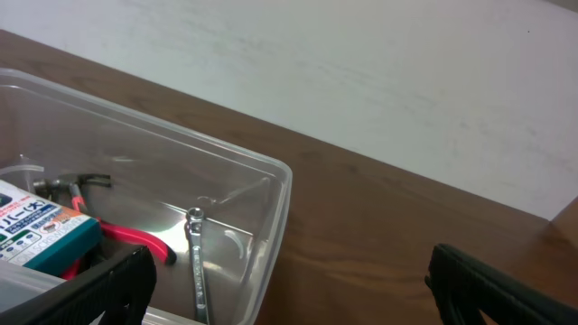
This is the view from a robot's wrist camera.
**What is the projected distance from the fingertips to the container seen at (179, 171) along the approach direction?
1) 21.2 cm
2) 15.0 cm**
1)

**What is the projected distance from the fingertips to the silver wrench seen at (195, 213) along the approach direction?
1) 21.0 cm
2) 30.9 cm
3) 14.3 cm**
1)

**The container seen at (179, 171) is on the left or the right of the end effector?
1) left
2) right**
1)

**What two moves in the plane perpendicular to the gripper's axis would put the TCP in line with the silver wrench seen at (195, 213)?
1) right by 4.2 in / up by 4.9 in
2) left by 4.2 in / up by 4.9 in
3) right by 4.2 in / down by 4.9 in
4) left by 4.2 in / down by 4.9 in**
4)

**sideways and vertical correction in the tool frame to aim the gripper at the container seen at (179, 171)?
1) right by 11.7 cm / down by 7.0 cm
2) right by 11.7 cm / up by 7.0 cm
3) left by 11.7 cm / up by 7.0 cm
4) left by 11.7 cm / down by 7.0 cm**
4)

